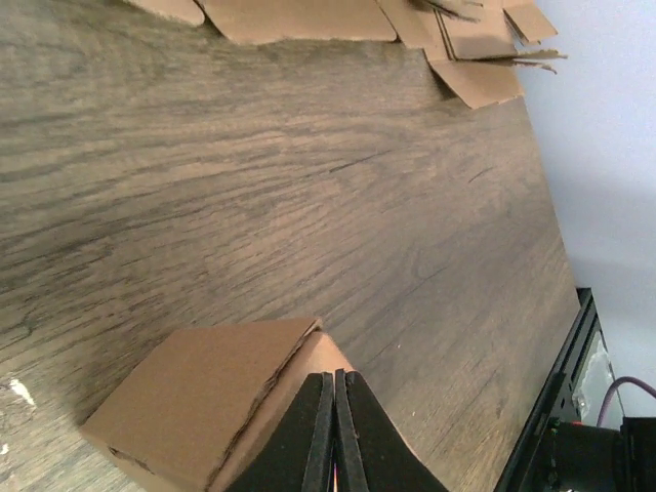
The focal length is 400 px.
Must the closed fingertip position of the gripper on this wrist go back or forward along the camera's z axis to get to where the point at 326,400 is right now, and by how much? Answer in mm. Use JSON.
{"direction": "back", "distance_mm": 18}

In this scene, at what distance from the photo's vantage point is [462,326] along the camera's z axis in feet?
1.14

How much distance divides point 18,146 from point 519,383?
441 mm

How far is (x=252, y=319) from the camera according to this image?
203 mm

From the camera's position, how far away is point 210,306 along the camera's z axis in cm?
18.8

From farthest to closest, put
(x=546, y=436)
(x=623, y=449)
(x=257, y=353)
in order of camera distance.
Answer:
(x=546, y=436)
(x=623, y=449)
(x=257, y=353)

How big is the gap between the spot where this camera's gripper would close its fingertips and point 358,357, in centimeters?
16.0

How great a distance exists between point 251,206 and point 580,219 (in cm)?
57.3

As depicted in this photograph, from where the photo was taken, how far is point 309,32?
235 millimetres

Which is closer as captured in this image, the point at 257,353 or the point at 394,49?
the point at 257,353

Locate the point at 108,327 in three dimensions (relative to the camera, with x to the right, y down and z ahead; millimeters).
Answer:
(-88, 31, 157)

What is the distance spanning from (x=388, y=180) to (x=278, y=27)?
0.13m

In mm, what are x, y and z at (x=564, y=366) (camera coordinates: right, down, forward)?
(293, 148, 503)

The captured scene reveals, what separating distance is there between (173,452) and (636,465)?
1.343 ft

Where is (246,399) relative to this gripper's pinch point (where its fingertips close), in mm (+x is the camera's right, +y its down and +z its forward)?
(-22, 3, 6)

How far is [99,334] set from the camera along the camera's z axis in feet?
0.51

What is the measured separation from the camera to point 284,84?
9.53 inches

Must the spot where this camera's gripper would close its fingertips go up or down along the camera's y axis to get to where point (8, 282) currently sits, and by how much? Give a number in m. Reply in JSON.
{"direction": "up", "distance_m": 0.023}

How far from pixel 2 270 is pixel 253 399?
10.5 centimetres

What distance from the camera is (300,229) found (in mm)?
234

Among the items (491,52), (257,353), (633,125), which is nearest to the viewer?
(257,353)

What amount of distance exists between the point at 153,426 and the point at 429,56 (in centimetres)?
37.6

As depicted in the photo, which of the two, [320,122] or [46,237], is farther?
[320,122]

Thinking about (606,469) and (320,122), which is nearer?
(320,122)

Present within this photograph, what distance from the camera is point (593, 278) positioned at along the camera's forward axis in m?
0.62

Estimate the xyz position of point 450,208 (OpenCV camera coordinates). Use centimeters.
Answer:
(10.6, -3.7, 36.0)

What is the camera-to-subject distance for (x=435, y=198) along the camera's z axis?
34.4 centimetres
